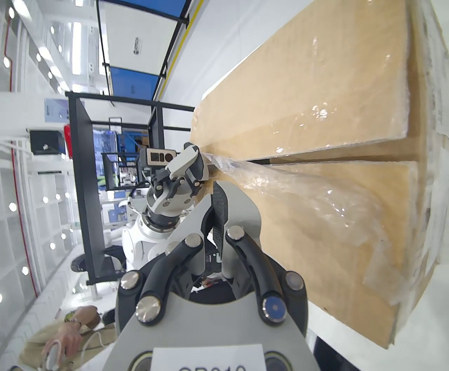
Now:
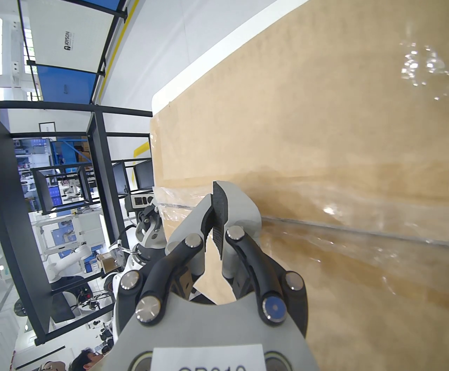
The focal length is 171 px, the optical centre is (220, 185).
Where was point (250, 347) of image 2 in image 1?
on the gripper
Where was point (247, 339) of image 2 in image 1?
on the gripper
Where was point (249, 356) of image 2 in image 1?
on the gripper
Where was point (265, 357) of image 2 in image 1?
on the gripper
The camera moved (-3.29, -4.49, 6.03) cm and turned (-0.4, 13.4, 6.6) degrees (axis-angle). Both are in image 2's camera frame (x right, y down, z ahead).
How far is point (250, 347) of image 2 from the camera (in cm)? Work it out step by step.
Match in image 1: it moves with the camera, so can't triangulate
Depth by eye ≈ 5.8 cm
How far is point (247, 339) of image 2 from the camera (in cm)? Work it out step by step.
Match in image 1: it moves with the camera, so can't triangulate
Depth by eye ≈ 6.0 cm
